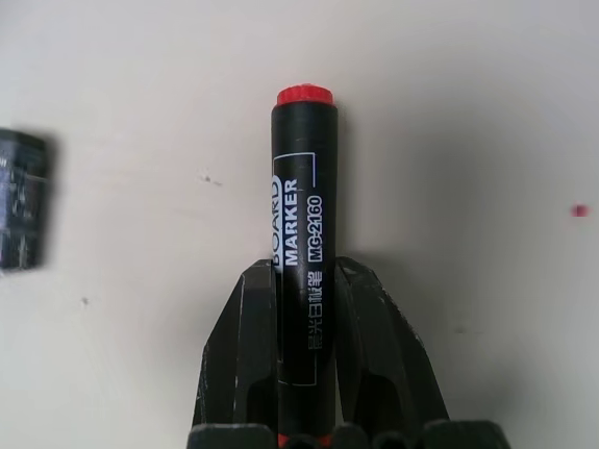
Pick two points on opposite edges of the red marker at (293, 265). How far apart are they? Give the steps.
Real size ≈ 1.8 cm
Edge pixels: (272, 265), (334, 265)
Size in pixels = 334 − 272 = 62 px
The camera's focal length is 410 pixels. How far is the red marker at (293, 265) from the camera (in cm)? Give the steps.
Distance = focal length × real size ÷ size in pixels = 410 × 1.8 ÷ 62 = 11.9 cm
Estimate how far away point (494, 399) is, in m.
0.131
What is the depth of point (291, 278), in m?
0.116
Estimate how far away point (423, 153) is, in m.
0.128
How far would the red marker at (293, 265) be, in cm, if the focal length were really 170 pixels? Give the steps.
Distance = focal length × real size ÷ size in pixels = 170 × 1.8 ÷ 62 = 4.9 cm
